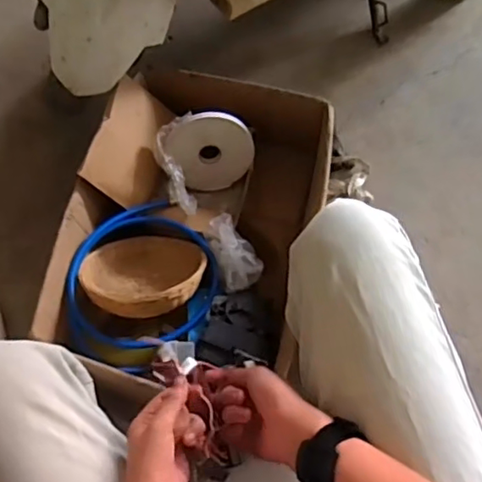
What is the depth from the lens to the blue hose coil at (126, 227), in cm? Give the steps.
Edges: (141, 206), (141, 374)
Physical size across the view ≈ 27.9 cm
Size in the image = 374 − 206 = 168 px
Focal length ≈ 590 px
Depth = focal length × physical size / size in the image = 590 × 27.9 / 168 = 98.0 cm
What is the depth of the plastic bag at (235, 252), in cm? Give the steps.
Edges: (221, 213), (248, 288)
Physical size across the view ≈ 13.3 cm
Size in the image = √((248 − 221)² + (288 − 213)²) = 80 px
Depth = focal length × physical size / size in the image = 590 × 13.3 / 80 = 98.1 cm
